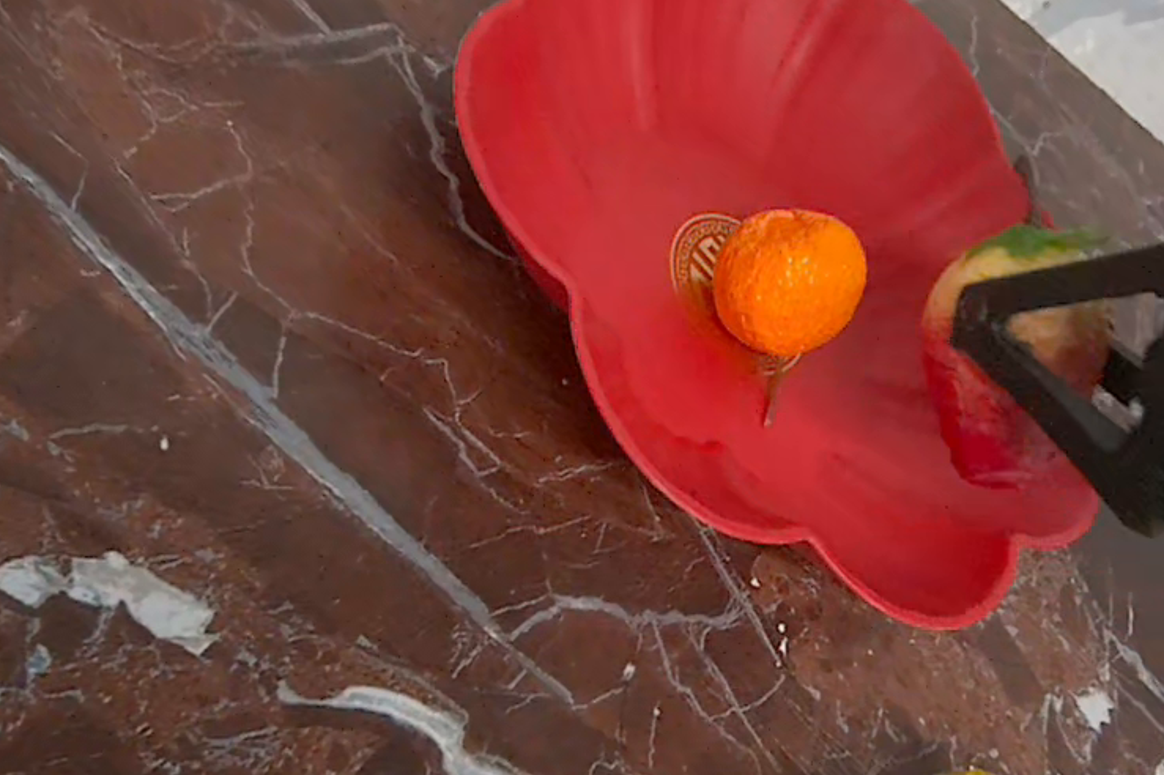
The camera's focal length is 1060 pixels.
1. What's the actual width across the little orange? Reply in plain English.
The span of the little orange from edge to edge is 49mm.
